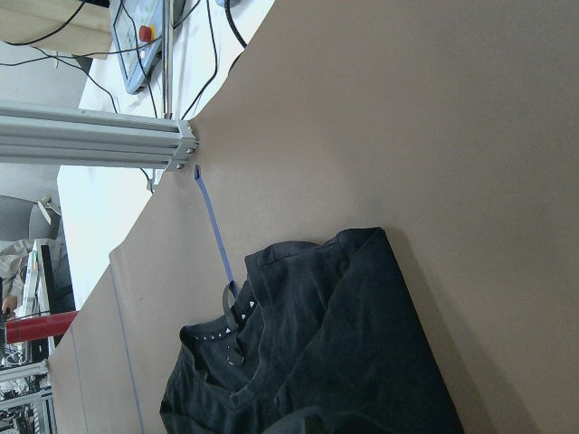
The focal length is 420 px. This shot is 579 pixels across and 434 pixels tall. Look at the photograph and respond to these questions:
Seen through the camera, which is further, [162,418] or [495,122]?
[162,418]

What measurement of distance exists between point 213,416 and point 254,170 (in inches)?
11.48

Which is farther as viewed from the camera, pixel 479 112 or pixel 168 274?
pixel 168 274

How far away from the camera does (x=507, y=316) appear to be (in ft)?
0.781

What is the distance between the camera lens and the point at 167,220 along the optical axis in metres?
0.587

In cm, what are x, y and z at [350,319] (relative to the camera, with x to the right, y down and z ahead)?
(4.5, 7.8, 31.4)

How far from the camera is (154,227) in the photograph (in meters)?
0.625

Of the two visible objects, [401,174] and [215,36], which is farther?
[215,36]

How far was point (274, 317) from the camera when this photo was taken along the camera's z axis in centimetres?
39.0

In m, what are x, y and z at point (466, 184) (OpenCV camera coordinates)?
(0.107, -0.019, 0.254)

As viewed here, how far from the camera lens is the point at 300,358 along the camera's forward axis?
36.1 cm

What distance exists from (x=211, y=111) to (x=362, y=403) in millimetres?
340

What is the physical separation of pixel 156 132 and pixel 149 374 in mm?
401

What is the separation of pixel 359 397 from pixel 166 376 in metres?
0.392

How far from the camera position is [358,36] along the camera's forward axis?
1.029ft

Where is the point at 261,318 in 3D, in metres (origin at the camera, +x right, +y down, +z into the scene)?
(-0.029, 0.100, 0.406)

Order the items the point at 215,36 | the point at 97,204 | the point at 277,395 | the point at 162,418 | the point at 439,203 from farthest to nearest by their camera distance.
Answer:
the point at 97,204
the point at 215,36
the point at 162,418
the point at 277,395
the point at 439,203

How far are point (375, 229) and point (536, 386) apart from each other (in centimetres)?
13.2

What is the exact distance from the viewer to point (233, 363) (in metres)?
0.441

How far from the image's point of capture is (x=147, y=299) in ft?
2.146

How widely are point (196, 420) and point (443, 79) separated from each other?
481mm

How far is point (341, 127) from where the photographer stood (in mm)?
330

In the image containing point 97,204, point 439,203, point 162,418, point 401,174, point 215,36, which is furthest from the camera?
point 97,204
